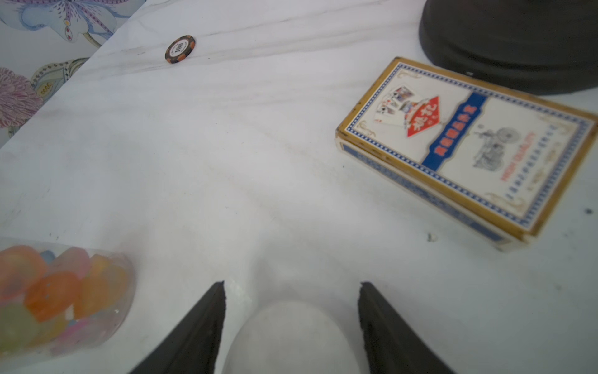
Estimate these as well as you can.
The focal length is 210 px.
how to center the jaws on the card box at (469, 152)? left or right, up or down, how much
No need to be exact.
78 millimeters to the right, 56 millimeters up.

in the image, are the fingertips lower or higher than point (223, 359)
Higher.

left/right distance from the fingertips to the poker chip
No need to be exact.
135 millimeters to the left.

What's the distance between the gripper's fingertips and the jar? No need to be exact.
120 millimeters.

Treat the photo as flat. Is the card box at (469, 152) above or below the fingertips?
Above.

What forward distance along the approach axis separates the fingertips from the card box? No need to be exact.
26 millimeters.

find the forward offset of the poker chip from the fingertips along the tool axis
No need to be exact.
222 millimeters.

